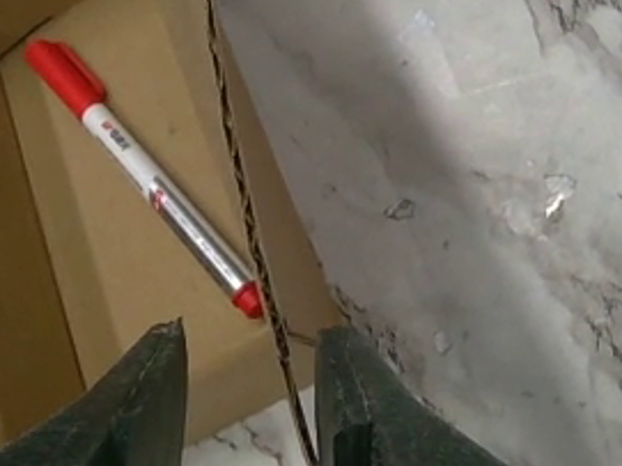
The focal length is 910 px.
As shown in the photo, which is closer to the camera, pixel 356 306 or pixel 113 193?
pixel 356 306

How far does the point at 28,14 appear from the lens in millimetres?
337

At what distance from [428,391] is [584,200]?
0.068 meters

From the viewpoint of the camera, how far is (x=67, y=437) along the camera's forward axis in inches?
3.73

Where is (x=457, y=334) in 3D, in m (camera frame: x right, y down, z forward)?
(0.041, 0.028, 0.253)

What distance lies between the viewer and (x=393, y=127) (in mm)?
277

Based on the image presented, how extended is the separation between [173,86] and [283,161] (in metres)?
0.055

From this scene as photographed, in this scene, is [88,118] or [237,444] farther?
[88,118]

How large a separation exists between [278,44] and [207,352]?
0.104 metres

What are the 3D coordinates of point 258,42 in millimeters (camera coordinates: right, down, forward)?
(-18, -64, 306)

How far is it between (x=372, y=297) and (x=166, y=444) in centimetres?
15.2

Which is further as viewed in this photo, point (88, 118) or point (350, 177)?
point (88, 118)

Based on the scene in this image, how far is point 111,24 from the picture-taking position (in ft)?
1.092

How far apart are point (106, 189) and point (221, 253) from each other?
0.059 m

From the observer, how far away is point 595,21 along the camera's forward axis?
26.0 cm

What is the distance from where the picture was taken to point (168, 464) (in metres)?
0.122

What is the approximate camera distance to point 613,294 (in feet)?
0.785

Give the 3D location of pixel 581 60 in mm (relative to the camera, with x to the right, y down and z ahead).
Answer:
(77, -49, 259)

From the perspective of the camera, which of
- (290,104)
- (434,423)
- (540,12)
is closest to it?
(434,423)

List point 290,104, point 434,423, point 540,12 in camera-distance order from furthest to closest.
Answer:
point 290,104, point 540,12, point 434,423

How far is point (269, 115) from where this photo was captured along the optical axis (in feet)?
0.972

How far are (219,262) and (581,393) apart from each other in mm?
113

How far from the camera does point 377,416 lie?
10.1 centimetres
